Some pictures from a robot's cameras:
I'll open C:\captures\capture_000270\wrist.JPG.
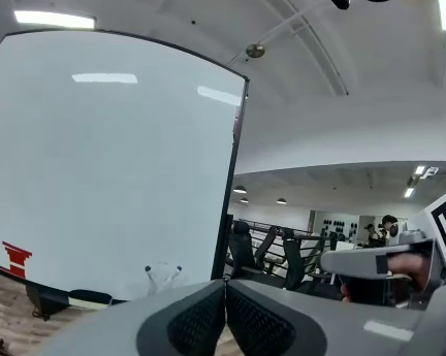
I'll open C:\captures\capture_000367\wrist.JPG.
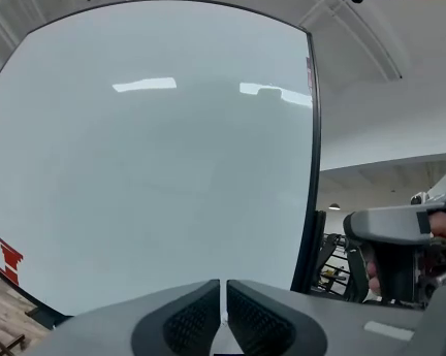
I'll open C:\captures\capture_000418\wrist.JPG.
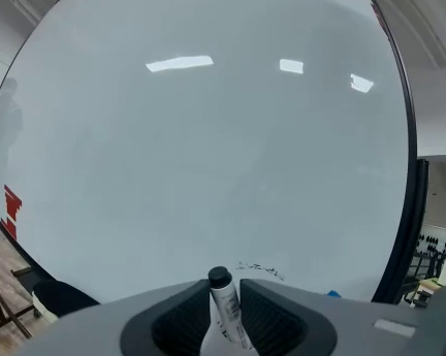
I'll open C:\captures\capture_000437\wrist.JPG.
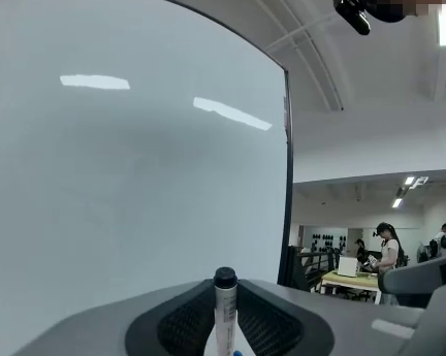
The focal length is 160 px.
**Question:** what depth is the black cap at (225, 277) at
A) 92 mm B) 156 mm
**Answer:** A

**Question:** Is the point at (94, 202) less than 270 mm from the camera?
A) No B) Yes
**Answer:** B

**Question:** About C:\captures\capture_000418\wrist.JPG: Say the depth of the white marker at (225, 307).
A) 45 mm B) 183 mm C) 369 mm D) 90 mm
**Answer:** D

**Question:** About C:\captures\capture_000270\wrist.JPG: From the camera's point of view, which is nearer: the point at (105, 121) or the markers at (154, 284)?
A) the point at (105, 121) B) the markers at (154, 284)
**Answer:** B

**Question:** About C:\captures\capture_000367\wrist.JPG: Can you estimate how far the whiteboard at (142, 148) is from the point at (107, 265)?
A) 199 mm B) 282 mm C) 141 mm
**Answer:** A

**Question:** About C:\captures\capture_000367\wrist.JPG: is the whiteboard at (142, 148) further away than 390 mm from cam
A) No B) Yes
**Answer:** A

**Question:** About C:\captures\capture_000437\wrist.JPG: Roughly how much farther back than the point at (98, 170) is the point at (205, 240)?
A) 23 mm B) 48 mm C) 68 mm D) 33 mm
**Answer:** B

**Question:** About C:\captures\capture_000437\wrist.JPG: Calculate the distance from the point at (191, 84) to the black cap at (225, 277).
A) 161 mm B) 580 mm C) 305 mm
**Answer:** C

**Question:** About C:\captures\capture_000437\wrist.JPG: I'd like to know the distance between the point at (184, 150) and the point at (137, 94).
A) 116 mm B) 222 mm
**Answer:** A

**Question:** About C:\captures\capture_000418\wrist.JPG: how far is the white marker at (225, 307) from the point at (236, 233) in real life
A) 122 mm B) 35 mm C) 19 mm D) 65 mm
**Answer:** D

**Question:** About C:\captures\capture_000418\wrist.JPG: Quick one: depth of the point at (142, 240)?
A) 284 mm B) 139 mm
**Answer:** B

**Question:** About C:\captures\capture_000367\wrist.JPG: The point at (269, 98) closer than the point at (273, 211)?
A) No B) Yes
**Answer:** A

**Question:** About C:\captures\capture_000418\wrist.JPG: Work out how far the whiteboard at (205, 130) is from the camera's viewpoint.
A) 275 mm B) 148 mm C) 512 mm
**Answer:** B

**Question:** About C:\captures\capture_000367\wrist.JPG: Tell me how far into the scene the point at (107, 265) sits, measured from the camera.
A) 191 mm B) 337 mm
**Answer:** A

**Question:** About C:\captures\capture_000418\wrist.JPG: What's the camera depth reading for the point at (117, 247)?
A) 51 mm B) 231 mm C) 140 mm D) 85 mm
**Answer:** C

